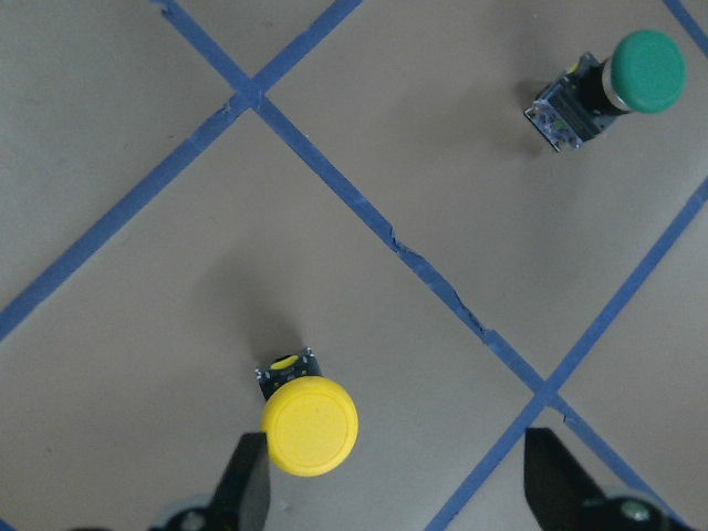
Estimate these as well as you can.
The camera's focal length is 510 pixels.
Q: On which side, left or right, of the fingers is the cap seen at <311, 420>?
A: Left!
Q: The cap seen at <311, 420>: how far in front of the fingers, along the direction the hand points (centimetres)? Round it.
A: 4 cm along the approach axis.
